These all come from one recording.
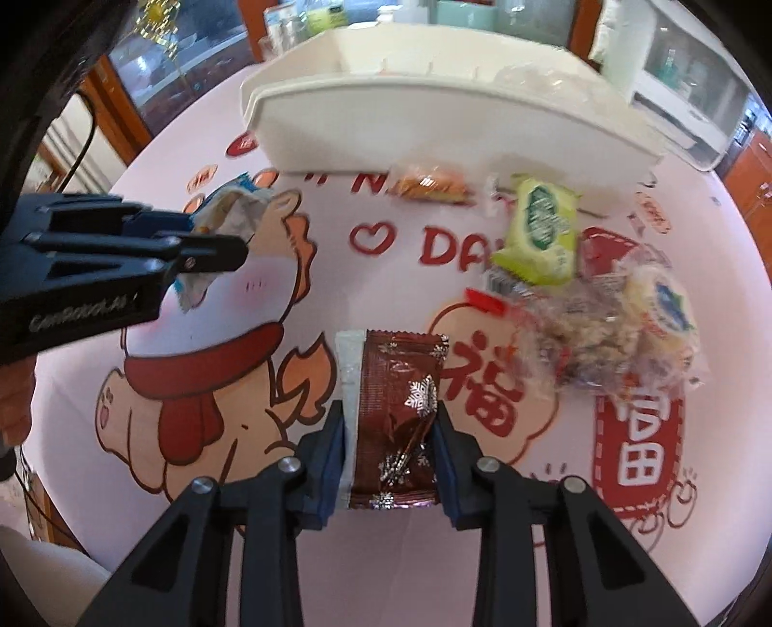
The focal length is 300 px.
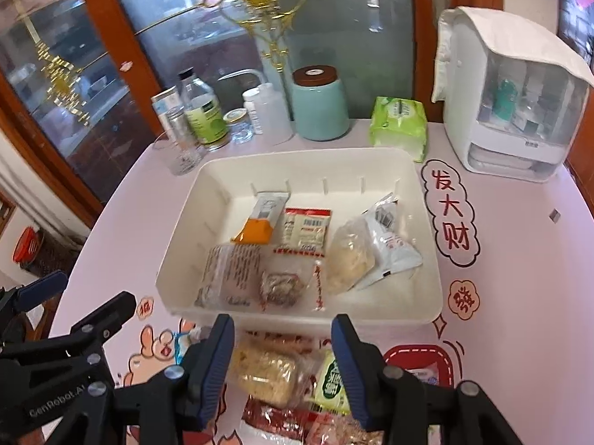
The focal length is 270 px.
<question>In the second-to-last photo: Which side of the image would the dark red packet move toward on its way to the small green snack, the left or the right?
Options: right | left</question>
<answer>right</answer>
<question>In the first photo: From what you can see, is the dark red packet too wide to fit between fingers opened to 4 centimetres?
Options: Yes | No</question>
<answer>No</answer>
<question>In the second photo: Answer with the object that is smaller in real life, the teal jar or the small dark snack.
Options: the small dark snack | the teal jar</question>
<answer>the small dark snack</answer>
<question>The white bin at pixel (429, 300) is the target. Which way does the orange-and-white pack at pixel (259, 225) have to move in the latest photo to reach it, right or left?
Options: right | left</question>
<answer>right</answer>
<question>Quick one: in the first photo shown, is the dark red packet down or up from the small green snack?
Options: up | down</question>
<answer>down</answer>
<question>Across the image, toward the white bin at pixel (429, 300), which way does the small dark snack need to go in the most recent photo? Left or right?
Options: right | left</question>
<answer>right</answer>
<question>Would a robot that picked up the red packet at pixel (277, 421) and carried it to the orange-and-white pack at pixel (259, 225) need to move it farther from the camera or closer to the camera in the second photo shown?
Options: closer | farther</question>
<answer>farther</answer>
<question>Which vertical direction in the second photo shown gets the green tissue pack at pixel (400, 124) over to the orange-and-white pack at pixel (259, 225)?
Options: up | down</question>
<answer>down</answer>
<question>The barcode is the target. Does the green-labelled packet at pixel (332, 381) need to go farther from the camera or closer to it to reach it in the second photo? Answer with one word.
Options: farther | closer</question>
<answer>farther</answer>
